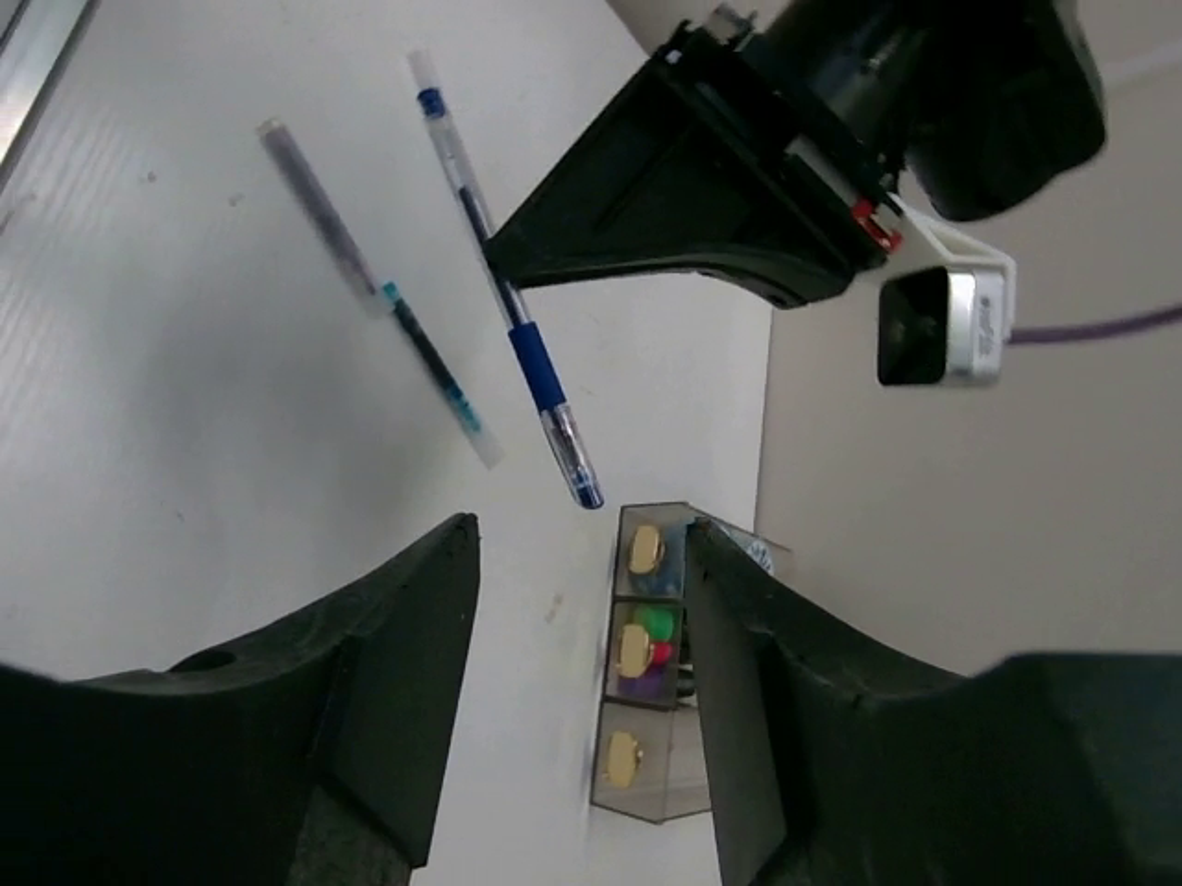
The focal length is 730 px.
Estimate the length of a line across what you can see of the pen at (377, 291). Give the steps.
Real size ~ 24.5 cm
Edge pixels: (262, 124), (495, 461)
Apparent size = sqrt((495 - 262)**2 + (461 - 124)**2) = 410 px
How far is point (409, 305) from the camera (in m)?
0.458
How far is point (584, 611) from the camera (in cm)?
56.9
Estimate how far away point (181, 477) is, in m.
0.342
